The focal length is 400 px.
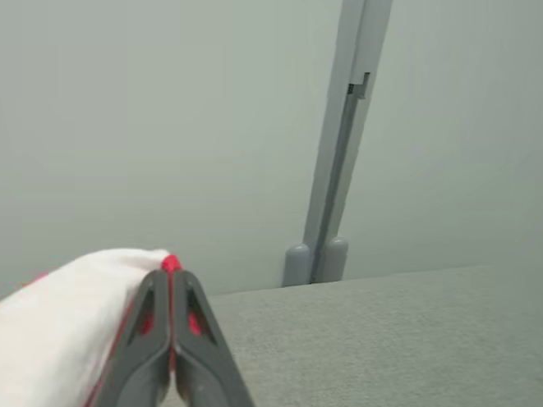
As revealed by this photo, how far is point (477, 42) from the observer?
0.635 meters

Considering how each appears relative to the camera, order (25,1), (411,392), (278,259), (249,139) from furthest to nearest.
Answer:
(278,259) > (249,139) > (25,1) > (411,392)

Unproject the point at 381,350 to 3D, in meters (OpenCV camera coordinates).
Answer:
(0.081, 0.110, 0.311)

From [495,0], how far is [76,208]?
0.618m

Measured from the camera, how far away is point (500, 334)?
34.6 cm

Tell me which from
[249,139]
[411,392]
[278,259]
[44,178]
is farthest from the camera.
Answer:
[278,259]

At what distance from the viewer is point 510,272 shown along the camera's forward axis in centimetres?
45.3

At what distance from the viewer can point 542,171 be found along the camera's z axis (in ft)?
2.559

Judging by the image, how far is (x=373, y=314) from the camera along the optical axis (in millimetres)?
354

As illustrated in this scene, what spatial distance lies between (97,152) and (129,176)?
0.054 m

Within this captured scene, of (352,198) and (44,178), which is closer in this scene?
(44,178)

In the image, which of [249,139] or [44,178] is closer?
[44,178]

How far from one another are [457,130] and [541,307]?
36.2cm

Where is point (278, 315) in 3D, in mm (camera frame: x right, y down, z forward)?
(7, 95, 341)

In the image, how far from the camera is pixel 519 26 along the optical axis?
644 mm

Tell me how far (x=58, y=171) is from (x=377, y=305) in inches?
15.98

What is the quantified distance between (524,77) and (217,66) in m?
0.461

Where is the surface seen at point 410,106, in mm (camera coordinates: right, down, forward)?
(194, -137, 650)

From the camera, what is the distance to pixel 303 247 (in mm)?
690

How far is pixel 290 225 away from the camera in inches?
26.10

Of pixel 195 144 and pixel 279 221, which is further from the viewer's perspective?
pixel 279 221

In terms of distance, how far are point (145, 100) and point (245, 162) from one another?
0.535 feet

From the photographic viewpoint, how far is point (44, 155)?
1.549 ft
